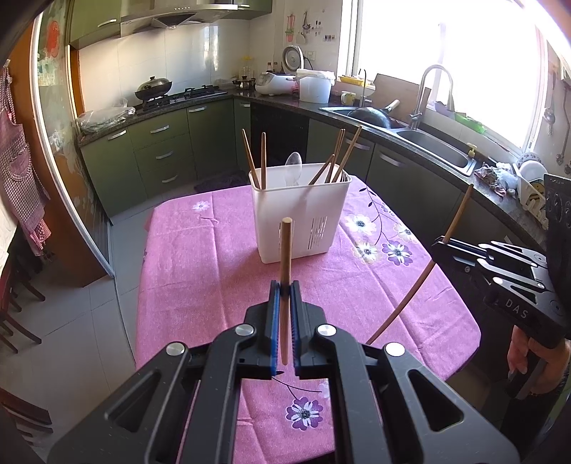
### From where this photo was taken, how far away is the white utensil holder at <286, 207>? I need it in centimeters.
About 30.5 cm from the camera.

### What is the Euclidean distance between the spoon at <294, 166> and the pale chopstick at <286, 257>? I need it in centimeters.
Looks like 23.4 cm.

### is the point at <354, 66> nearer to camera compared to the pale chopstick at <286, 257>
No.

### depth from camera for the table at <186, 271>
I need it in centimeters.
The table at <186, 271> sits about 36.9 cm away.

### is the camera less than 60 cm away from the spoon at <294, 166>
Yes.

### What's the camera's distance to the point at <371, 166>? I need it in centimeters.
I'd estimate 86.8 cm.

